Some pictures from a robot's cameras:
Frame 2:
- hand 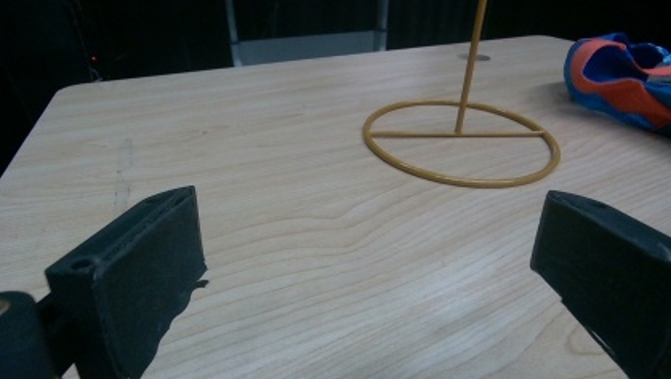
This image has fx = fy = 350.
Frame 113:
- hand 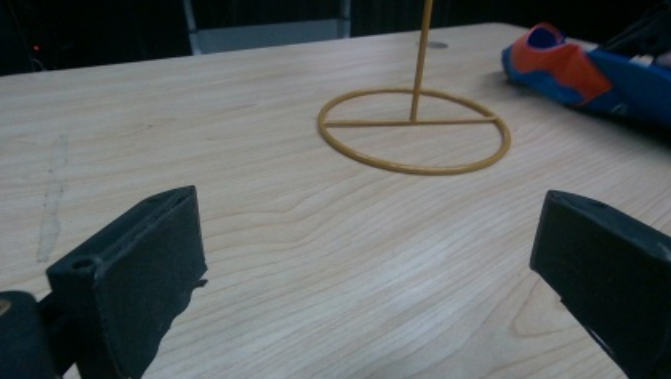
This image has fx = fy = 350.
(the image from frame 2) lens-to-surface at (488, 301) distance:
15.8 cm
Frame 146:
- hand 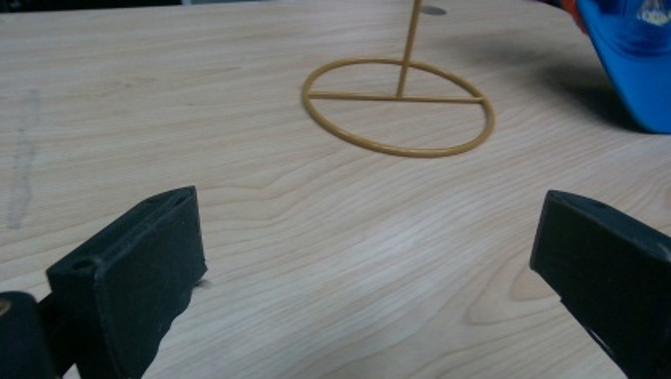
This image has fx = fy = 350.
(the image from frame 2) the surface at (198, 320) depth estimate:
14.9 cm
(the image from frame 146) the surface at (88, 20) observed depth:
37.2 cm
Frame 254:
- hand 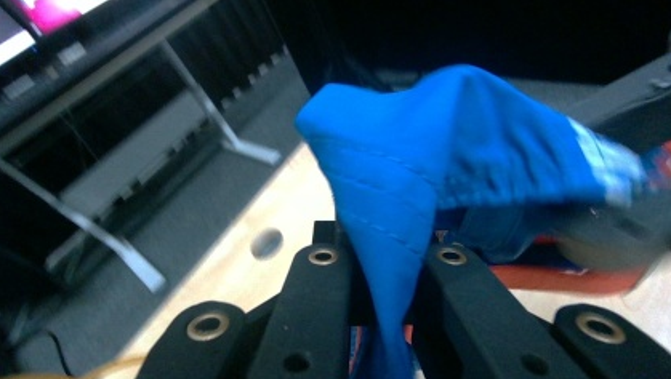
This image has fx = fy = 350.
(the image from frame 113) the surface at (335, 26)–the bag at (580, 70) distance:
164.6 cm
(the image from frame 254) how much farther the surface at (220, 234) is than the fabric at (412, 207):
142.6 cm
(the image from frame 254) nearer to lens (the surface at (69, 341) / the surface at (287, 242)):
The surface at (287, 242)
